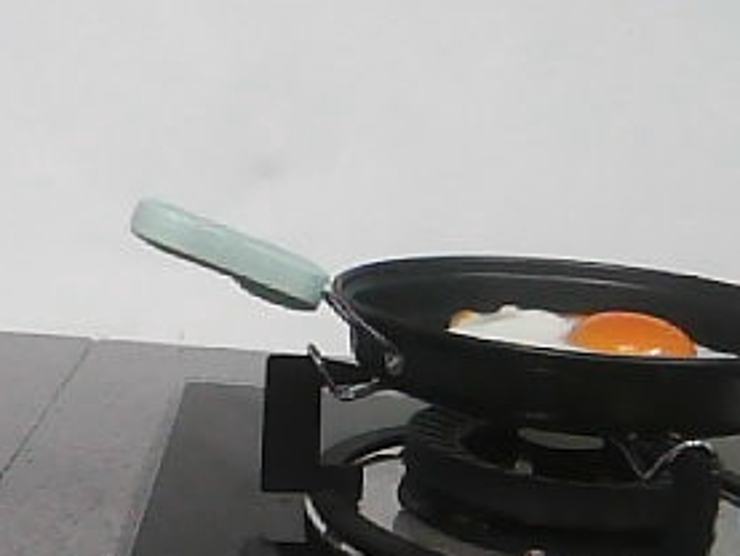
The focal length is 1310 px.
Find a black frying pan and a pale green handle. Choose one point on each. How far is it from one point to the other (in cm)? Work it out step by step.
Black frying pan: at (575, 386), depth: about 37.3 cm
Pale green handle: at (228, 252), depth: about 38.1 cm
Difference across the image: about 10.6 cm
Depth difference = 38.1 - 37.3 = 0.8 cm
Straight-line distance = sqrt(difference across the image^2 + depth difference^2) = sqrt(10.6^2 + 0.8^2) = 10.6 cm
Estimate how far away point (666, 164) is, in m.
0.713
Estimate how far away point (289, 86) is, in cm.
71.0
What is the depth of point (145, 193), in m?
0.731
